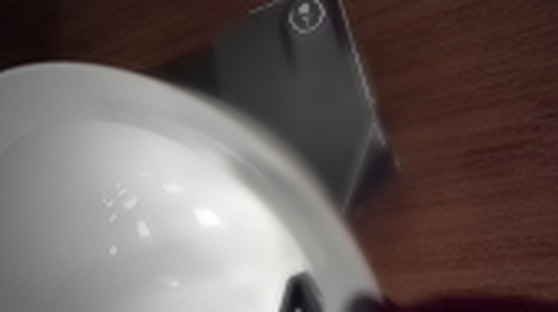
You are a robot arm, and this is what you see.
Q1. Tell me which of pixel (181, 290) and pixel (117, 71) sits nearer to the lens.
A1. pixel (117, 71)

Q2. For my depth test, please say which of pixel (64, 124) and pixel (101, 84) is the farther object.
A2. pixel (64, 124)

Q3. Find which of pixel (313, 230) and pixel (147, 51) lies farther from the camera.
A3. pixel (147, 51)

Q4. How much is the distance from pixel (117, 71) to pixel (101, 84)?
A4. 0.4 inches

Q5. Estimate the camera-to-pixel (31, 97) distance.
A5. 5.3 inches

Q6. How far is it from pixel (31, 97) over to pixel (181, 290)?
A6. 4.6 inches

